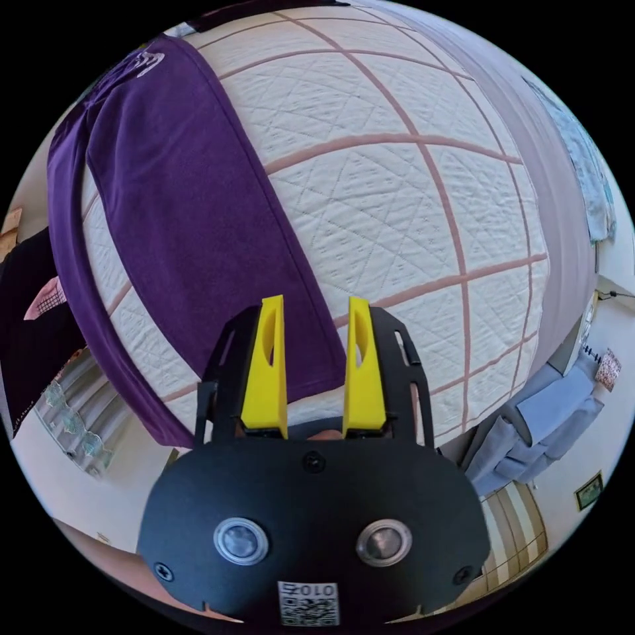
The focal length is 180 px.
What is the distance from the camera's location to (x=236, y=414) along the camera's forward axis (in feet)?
0.204

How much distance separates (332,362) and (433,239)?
170 millimetres

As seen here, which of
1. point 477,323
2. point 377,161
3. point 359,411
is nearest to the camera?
point 359,411

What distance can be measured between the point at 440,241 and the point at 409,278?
0.177 feet

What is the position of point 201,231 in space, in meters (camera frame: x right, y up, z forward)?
(-0.120, 0.093, 0.153)

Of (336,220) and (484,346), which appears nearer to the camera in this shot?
(336,220)

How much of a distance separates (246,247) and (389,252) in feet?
0.446

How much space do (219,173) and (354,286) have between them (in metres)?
0.175

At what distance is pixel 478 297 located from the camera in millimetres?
179

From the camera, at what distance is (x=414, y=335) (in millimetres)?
195

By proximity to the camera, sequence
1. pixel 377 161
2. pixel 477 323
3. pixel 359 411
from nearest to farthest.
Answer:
pixel 359 411
pixel 377 161
pixel 477 323

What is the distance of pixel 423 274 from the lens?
16.8cm

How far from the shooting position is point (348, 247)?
6.25 inches

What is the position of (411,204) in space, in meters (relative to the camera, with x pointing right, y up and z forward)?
(0.088, 0.113, 0.141)

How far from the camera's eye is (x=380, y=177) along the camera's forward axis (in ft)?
0.433

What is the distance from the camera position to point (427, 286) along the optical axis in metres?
0.173

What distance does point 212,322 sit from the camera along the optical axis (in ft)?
0.626

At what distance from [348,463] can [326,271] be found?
15.1cm

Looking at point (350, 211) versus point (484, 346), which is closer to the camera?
point (350, 211)

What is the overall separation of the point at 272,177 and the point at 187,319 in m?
0.180

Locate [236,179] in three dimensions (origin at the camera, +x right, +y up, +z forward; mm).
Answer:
(-77, 134, 131)

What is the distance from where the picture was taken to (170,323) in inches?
7.33

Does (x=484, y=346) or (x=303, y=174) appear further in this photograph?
(x=484, y=346)
